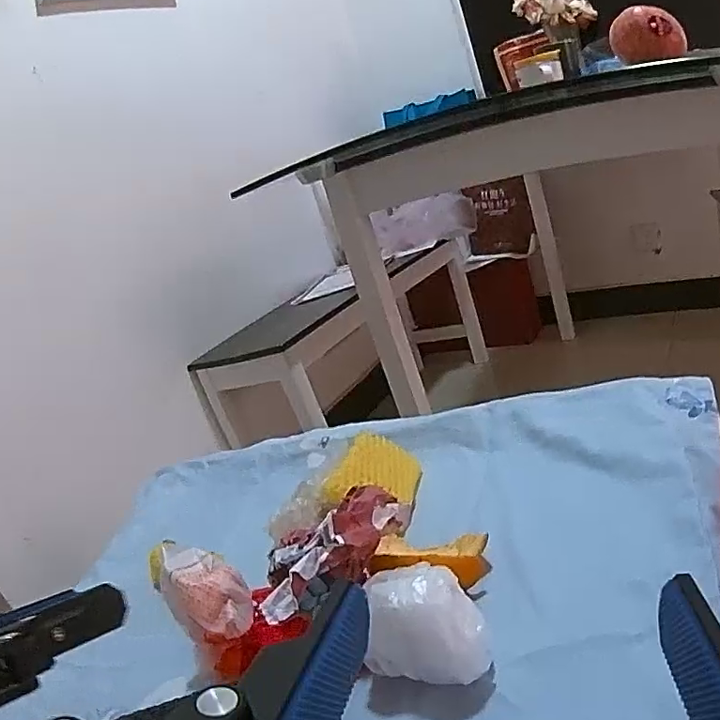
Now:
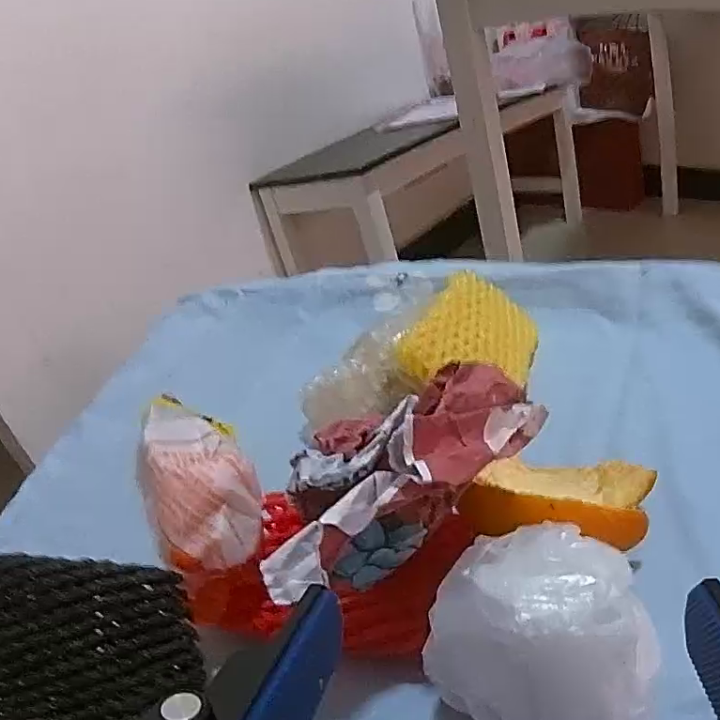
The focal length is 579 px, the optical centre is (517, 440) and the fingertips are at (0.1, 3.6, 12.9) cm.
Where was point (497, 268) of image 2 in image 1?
[390, 424]
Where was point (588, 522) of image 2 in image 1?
[442, 563]
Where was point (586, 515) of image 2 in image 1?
[441, 560]
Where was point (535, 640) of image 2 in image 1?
[404, 612]
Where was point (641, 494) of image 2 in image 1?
[481, 548]
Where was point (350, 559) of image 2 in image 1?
[308, 601]
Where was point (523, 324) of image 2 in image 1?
[408, 461]
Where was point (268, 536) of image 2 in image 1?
[258, 612]
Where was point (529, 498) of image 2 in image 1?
[407, 557]
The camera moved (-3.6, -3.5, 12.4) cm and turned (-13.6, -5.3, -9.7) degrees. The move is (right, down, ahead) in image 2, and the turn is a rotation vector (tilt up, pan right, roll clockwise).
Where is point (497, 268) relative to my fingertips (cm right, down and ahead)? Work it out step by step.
Same point in image 1: (390, 424)
Lens distortion: small
Without the rotation = (390, 424) rotated by (13.6, 5.3, 9.7) degrees = (458, 267)
Shift in x = 458 − 497 = -39 px
Pixels from centre = 458 − 517 = -59 px
Depth = (focal length × move right − pixels from centre × move ahead) / shift = (579 × (-3.6) − (-59) × 12.4) / (-39) = (-2084.4 − (-731.6)) / (-39) = -1352.8 / (-39) = 34.7 cm
Right of the camera ≈ -1.2 cm
Down from the camera ≈ -10.6 cm
From the fingertips = (right, down, depth) − fingertips = (-1.2, -10.6, 34.7) − (0.1, 3.6, 12.9) = (-1.3, -14.2, 21.8) cm
Between the fingers? no
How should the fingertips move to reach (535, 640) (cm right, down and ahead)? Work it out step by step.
Same point in image 1: (404, 612)
Lens distortion: small
Without the rotation = (404, 612) rotated by (13.6, 5.3, 9.7) degrees = (447, 453)
Shift in y = 453 − 640 = -187 px
Pixels from centre = 453 − 440 = 13 px
Depth = (focal length × move down − pixels from centre × move ahead) / shift = (579 × (-3.5) − 13 × 12.4) / (-187) = (-2026.5 − 161.2) / (-187) = -2187.7 / (-187) = 11.7 cm
Right of the camera ≈ 0.4 cm
Down from the camera ≈ 4.2 cm
From the fingertips = (right, down, depth) − fingertips = (0.4, 4.2, 11.7) − (0.1, 3.6, 12.9) = (0.3, 0.6, -1.2) cm
Between the fingers? yes
